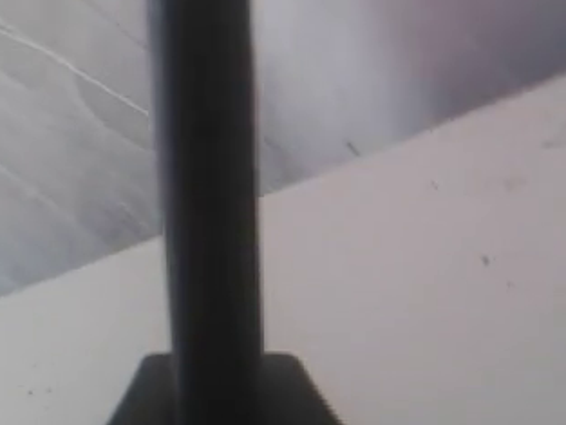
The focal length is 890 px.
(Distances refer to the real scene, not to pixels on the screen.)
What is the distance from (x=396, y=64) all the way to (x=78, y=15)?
184 mm

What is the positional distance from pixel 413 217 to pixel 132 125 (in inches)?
9.65

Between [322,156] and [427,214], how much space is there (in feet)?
0.637

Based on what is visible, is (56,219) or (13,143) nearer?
(13,143)

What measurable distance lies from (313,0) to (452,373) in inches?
8.44

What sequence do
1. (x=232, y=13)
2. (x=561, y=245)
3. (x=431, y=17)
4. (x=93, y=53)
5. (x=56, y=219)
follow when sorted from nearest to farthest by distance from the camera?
1. (x=232, y=13)
2. (x=561, y=245)
3. (x=431, y=17)
4. (x=93, y=53)
5. (x=56, y=219)

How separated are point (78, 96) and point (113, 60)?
4.7 cm

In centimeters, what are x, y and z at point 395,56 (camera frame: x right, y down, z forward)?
(6.3, -8.8, 50.8)

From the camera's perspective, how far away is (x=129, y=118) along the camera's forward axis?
582mm

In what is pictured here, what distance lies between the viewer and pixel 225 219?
0.300 ft

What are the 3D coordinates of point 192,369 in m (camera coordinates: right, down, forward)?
(-0.010, 0.017, 0.097)

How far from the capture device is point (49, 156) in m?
0.631

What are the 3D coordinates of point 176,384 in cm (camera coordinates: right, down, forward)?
(-1.2, 1.9, 9.9)

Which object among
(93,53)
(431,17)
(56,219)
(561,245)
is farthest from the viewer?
(56,219)

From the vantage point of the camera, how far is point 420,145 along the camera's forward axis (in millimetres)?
426

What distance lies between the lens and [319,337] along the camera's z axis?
1.364ft

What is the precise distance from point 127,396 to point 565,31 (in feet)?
1.405

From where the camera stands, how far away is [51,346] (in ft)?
1.827

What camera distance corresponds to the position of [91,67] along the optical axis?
53.8 centimetres

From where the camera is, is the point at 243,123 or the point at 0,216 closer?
the point at 243,123

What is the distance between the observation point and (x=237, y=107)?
0.291ft

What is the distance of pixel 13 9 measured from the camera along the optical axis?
1.629 ft

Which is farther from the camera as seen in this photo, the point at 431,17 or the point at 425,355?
the point at 431,17
